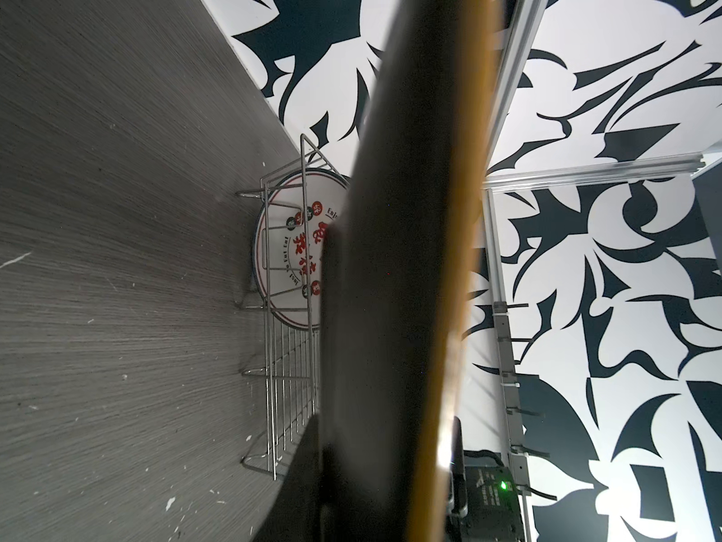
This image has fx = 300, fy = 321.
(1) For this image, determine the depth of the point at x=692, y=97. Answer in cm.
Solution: 58.6cm from the camera.
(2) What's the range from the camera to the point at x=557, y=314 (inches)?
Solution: Approximately 30.7in.
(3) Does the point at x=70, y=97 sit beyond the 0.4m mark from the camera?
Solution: no
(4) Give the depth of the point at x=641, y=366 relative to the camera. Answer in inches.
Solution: The camera is 28.7in from the point at x=641, y=366.
